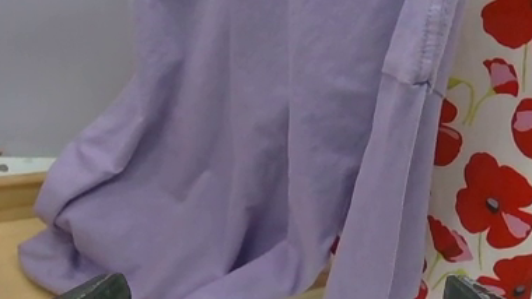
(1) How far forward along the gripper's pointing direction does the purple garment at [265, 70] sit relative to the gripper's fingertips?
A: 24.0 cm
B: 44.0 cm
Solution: A: 24.0 cm
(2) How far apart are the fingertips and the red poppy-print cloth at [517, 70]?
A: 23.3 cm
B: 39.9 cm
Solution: A: 23.3 cm
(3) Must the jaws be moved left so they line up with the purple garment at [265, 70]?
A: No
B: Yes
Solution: B: Yes
